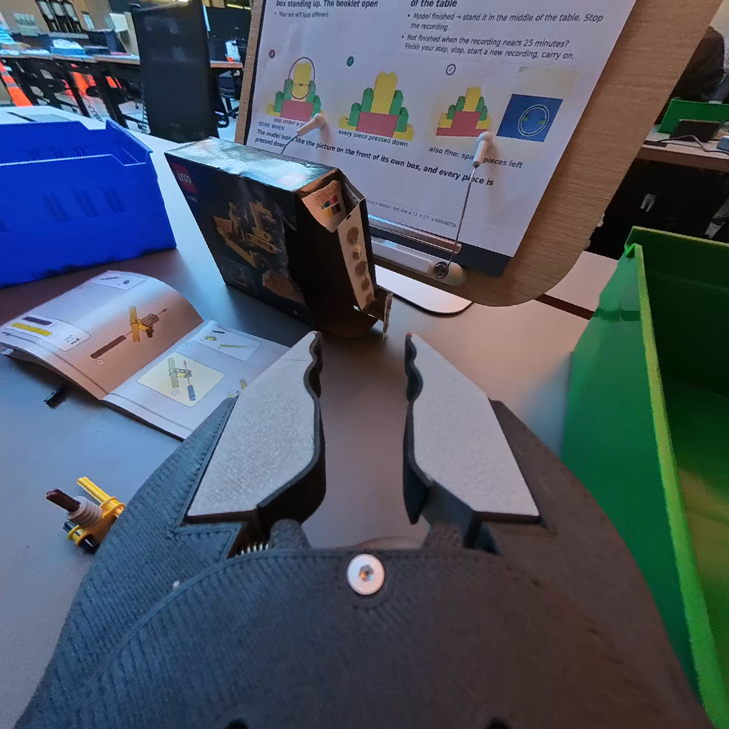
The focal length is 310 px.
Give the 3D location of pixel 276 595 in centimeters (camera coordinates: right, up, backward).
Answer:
(-1.4, -3.6, -4.7)

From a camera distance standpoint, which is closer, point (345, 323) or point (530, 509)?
point (530, 509)

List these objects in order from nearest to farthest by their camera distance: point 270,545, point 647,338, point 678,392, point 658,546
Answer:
1. point 270,545
2. point 658,546
3. point 647,338
4. point 678,392

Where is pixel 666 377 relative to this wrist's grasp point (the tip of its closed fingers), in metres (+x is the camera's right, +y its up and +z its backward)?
(0.251, -0.025, -0.101)

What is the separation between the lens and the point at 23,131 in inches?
15.04

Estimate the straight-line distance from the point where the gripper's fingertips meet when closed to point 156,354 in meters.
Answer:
0.19

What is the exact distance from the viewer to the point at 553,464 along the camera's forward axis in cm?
7.3

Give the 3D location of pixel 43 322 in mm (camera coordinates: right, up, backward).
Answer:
(-244, 32, -232)

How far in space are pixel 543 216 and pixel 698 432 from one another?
0.615 ft

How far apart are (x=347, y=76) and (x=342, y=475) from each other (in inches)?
12.14

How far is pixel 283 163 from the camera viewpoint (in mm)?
207

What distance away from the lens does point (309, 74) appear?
0.868 ft

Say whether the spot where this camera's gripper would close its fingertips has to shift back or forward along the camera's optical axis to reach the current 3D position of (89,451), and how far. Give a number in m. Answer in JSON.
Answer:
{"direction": "forward", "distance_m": 0.037}

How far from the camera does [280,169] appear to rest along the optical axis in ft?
0.66

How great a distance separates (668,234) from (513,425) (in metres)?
0.23

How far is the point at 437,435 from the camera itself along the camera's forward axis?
0.267 feet

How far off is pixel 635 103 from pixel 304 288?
0.23m

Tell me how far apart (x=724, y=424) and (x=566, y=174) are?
0.699 feet

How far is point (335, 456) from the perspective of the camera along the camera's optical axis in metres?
0.19

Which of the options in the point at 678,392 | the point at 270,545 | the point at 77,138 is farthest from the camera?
the point at 77,138

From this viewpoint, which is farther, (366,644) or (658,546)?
(658,546)

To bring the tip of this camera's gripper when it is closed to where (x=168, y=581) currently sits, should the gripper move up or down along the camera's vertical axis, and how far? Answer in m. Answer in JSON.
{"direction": "down", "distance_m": 0.051}

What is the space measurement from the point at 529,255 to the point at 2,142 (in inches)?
24.24

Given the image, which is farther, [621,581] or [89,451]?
[89,451]

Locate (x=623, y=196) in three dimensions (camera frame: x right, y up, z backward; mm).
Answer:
(1213, 784, -1431)

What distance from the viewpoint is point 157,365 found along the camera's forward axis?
0.770 ft

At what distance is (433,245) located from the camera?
235mm
